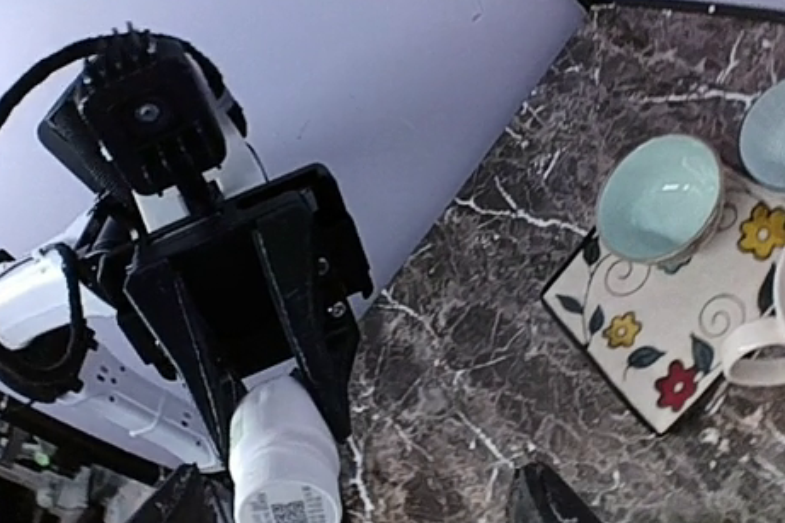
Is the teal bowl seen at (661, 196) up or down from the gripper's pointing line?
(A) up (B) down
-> (B) down
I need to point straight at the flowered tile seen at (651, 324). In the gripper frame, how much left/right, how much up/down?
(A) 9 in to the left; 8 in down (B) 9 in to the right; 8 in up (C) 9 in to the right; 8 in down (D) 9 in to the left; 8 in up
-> (C) 9 in to the right; 8 in down
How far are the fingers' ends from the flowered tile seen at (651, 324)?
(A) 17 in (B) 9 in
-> (A) 17 in
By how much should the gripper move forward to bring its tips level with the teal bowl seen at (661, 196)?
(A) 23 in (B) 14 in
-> (B) 14 in
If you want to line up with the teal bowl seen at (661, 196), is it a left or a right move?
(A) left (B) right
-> (B) right
